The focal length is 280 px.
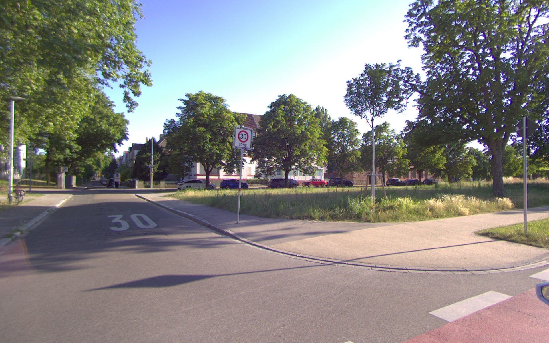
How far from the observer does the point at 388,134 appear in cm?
4723

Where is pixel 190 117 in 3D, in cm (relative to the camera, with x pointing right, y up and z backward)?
(-892, 555, -2916)

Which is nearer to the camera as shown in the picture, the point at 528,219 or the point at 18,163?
the point at 528,219

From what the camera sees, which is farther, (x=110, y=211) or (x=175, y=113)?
(x=175, y=113)

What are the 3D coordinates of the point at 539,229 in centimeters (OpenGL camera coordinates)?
(722, -147, -773)

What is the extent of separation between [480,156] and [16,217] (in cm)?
7654

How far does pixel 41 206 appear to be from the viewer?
13136 mm

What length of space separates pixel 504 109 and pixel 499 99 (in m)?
1.73

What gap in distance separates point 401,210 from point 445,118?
13.6 metres

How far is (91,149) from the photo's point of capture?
44273mm

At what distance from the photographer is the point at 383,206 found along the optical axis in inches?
406

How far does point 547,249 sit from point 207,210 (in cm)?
1014

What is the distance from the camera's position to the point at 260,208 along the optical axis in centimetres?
1090

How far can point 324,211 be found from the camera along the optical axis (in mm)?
9966

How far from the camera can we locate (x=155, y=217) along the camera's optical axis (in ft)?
33.3

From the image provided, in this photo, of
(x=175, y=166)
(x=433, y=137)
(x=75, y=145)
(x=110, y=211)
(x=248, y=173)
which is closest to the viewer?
(x=110, y=211)

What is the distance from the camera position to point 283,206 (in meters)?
10.5

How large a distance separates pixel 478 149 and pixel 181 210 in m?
70.5

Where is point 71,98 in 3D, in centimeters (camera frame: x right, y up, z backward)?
(-1246, 437, -1708)

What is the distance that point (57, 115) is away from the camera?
18.3m

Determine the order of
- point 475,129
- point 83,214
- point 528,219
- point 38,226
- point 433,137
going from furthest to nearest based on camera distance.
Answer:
point 433,137, point 475,129, point 83,214, point 528,219, point 38,226

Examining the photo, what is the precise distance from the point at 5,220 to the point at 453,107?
22.0m

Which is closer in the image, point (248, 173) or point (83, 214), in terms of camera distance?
point (83, 214)
